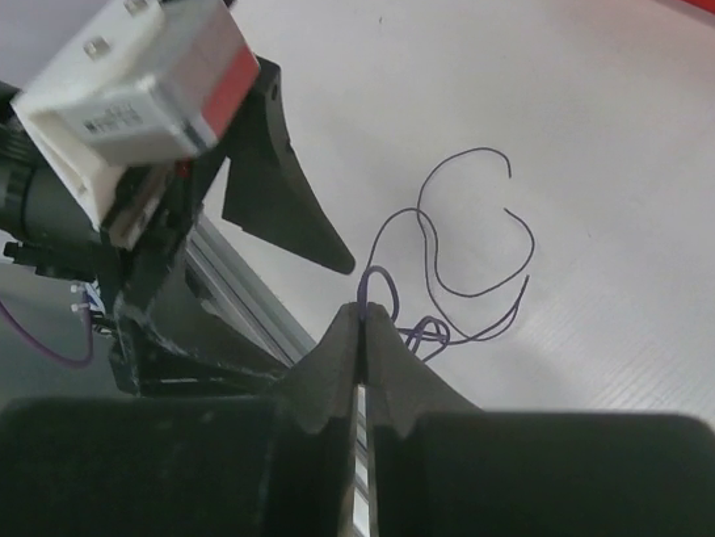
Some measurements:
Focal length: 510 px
Could you estimate how much farther the point at (459, 134) is from the camera than the point at (91, 230)? No need to be exact. 28 cm.
What is the direct line distance between the point at (164, 20) and the point at (543, 38)? No need to be exact. 40 cm.
If you stretched a string from the point at (91, 230) straight to the point at (459, 134), how long would it be? No need to be exact. 35 cm.
Check the photo: how much farther is the point at (680, 33) than the point at (164, 20)? No need to be exact. 27 cm.
What's the 3D distance the point at (399, 246) to the point at (680, 33)? No need to be exact. 29 cm.
Give me the range from the camera to the point at (399, 246). No need to be exact. 46 cm.
Tell me how far into the scene the point at (543, 38) sits, measured from the camera. No need to be exact. 44 cm.
